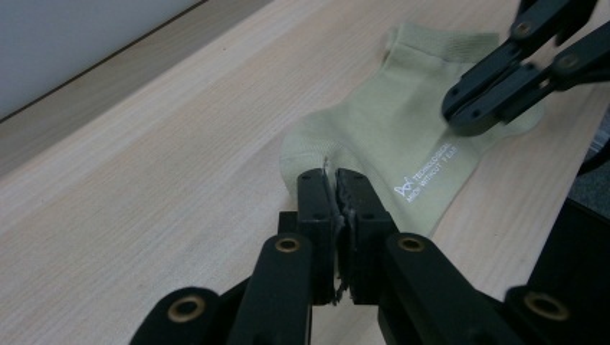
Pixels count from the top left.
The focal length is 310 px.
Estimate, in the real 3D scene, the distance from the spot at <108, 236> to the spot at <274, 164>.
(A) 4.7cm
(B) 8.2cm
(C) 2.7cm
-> (B) 8.2cm
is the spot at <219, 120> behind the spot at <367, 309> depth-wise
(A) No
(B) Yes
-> (B) Yes
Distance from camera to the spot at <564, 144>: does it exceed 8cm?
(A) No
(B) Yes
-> (B) Yes
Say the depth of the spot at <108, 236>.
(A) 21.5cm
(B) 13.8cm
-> (B) 13.8cm
